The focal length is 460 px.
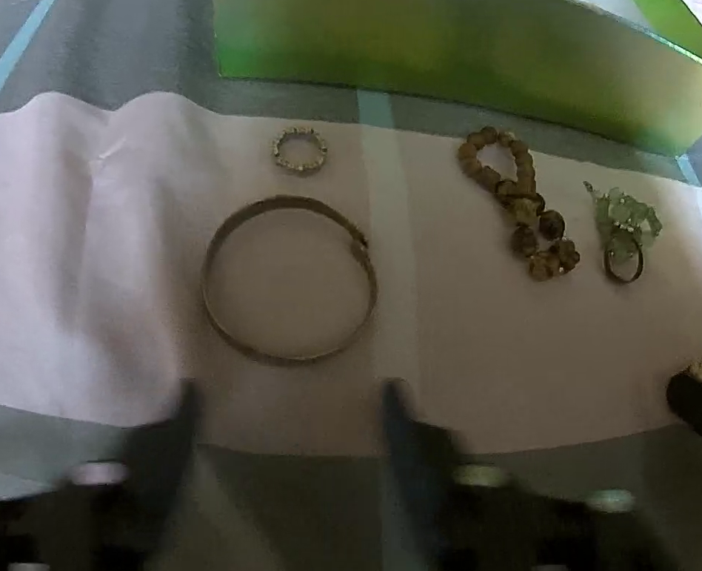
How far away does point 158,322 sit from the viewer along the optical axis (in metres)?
0.14

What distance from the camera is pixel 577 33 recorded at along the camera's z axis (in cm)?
15.6

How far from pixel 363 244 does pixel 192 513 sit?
10.7cm

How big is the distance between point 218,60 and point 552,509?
0.647ft

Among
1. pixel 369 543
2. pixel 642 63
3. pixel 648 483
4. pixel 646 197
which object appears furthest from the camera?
pixel 646 197

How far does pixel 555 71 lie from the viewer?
0.18 m

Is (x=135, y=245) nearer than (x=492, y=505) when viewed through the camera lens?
No

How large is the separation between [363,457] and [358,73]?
0.15 meters

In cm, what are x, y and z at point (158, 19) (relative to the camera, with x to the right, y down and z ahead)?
(-9.7, -14.1, 19.5)

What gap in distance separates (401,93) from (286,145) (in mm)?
64

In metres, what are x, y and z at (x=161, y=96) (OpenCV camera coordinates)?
(-0.079, -0.081, 0.171)

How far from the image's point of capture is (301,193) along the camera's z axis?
167 mm

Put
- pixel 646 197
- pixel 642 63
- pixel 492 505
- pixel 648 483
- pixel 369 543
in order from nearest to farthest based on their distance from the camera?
pixel 492 505 → pixel 369 543 → pixel 648 483 → pixel 642 63 → pixel 646 197

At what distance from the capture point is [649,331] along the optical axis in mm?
172

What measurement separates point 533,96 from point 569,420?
0.15 meters

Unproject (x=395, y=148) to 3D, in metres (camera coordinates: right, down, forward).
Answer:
(0.019, -0.056, 0.184)

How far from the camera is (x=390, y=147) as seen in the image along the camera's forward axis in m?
0.18

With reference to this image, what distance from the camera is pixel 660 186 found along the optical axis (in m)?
0.21

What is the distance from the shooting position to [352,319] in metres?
0.15

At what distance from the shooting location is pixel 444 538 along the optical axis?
2.57 inches

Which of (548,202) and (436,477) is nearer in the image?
(436,477)

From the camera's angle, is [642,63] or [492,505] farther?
[642,63]

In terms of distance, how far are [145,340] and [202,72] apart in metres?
0.12
